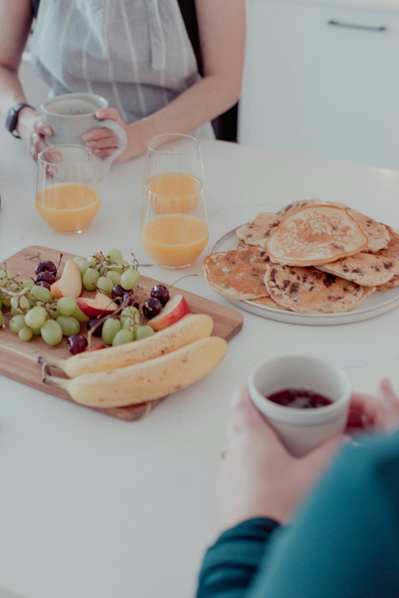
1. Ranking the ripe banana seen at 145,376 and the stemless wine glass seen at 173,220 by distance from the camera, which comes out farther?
The stemless wine glass is the more distant one.
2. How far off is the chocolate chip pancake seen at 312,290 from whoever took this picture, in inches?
Maybe 40.3 inches.
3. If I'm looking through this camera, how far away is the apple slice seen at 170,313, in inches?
The depth is 38.1 inches.
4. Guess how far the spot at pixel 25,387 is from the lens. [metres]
Approximately 0.923 metres.
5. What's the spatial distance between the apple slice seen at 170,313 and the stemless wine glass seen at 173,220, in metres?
Looks like 0.159 metres.
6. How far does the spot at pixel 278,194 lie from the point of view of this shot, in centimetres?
128.5 centimetres or so.
